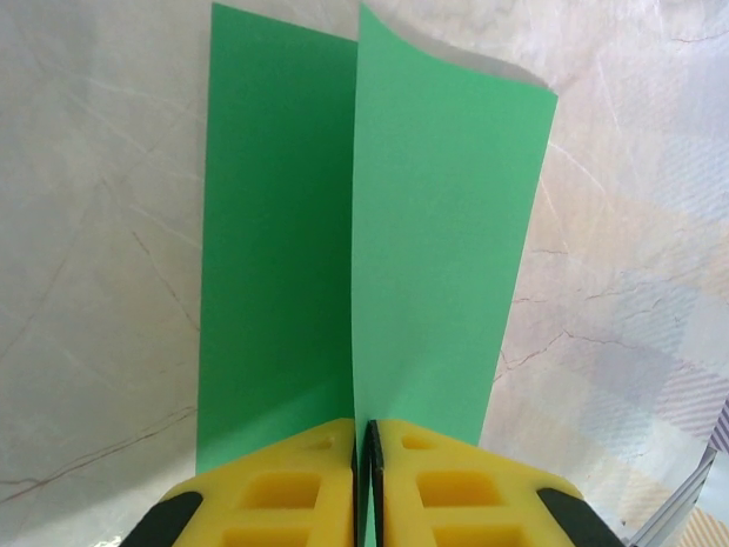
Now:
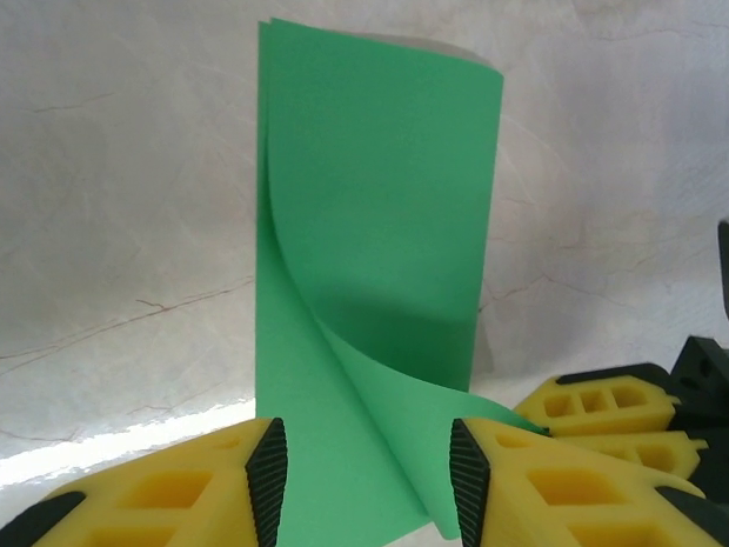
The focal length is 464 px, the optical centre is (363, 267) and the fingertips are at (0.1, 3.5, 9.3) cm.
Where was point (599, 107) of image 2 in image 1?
[657, 128]
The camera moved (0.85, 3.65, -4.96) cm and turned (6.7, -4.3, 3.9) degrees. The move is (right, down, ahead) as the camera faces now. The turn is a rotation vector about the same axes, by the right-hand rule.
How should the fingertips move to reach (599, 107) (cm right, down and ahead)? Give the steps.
In image 1: (657, 128)
Lens distortion: small
With the camera's turn undone = (657, 128) rotated by (-6.7, 4.3, -3.9) degrees = (689, 159)
Parallax in x = 689 − 599 = 90 px
Pixels from centre = 689 − 363 = 326 px
Depth = (focal length × move right − pixels from centre × move ahead) / parallax = (464 × 0.85 − 326 × (-4.96)) / 90 = (394.4 − (-1616.96)) / 90 = 2011.36 / 90 = 22.3 cm
Right of the camera ≈ 11.5 cm
Down from the camera ≈ -7.8 cm
Offset = (right, down, depth) − fingertips = (11.5, -7.8, 22.3) − (0.1, 3.5, 9.3) = (11.4, -11.3, 13.0) cm
Between the fingers? no
